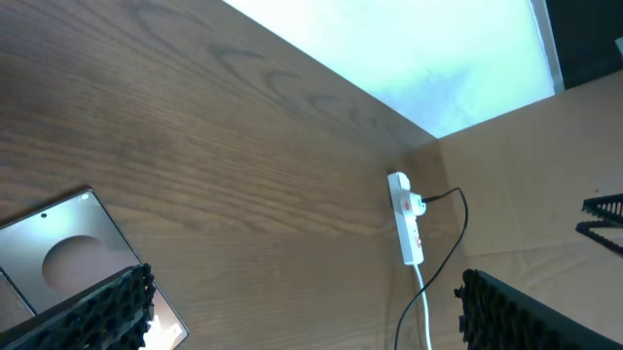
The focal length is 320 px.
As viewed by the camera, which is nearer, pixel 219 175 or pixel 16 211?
pixel 16 211

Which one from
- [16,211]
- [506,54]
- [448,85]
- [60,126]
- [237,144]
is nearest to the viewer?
[16,211]

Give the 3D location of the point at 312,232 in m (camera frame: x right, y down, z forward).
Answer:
(-0.001, 0.089, 0.491)

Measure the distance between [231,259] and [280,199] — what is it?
0.391ft

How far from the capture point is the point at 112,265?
27.2 cm

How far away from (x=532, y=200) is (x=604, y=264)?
214 mm

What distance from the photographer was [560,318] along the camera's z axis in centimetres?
6.4

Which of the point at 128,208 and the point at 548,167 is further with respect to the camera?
the point at 548,167

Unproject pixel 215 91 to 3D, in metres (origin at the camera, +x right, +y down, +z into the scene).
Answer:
(-0.131, -0.112, 0.422)

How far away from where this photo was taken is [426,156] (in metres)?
1.001

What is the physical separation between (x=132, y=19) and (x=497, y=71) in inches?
31.01

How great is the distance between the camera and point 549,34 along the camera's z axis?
672mm

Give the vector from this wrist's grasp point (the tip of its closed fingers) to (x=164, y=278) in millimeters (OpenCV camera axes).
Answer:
(-145, 67, 212)

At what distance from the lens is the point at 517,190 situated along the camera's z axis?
0.936 m

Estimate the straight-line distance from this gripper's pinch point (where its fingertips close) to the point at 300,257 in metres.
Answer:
0.370

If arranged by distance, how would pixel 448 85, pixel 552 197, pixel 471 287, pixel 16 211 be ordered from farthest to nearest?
pixel 552 197 → pixel 448 85 → pixel 16 211 → pixel 471 287

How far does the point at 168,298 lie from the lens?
30.4cm

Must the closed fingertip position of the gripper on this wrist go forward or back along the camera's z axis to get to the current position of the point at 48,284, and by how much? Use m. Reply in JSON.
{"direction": "forward", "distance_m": 0.141}

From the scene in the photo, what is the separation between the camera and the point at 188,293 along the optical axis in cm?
32.0

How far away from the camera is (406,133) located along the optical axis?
3.022 ft

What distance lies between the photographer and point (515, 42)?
0.680 m

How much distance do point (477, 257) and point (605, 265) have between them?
297 mm

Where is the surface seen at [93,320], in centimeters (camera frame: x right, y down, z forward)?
(-4.9, 3.3, 7.0)

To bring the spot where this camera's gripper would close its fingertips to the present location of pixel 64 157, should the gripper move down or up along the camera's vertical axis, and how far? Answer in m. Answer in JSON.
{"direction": "up", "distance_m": 0.049}

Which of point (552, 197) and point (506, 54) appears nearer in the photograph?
point (506, 54)

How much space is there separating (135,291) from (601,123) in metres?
1.111

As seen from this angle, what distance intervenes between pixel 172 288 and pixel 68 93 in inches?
8.17
